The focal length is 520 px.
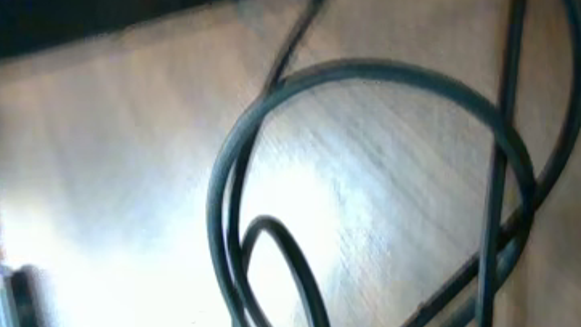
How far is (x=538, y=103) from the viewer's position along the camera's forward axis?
0.130m

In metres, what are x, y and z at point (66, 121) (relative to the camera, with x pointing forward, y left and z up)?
(0.428, 0.174, 0.032)

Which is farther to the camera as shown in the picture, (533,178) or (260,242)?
(260,242)

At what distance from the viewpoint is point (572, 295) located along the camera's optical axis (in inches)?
4.64

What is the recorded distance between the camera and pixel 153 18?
0.070 m

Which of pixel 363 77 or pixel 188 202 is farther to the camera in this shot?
pixel 188 202

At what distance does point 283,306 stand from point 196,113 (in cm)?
11.3

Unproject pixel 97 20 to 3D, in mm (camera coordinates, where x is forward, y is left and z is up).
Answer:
(68, 23, 17)

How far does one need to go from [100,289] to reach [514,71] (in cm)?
29.9

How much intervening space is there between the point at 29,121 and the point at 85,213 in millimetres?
186

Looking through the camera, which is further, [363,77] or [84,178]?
[84,178]

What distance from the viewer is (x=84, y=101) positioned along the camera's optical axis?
1.306 ft

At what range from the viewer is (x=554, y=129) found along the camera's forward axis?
0.126m

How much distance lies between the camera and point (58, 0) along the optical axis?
2.56 inches

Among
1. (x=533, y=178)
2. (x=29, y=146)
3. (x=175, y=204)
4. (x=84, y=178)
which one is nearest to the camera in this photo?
(x=533, y=178)

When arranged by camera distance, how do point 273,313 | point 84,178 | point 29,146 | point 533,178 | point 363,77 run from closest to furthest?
point 533,178 → point 363,77 → point 273,313 → point 84,178 → point 29,146

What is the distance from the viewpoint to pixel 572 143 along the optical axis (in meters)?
0.122

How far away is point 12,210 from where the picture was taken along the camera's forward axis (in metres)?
0.543

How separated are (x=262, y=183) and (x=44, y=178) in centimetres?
31.5

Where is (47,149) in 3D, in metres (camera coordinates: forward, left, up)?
(0.462, 0.205, 0.010)

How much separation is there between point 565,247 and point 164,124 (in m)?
0.223

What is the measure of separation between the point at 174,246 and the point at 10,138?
379 mm

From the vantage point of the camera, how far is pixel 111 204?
13.49 inches
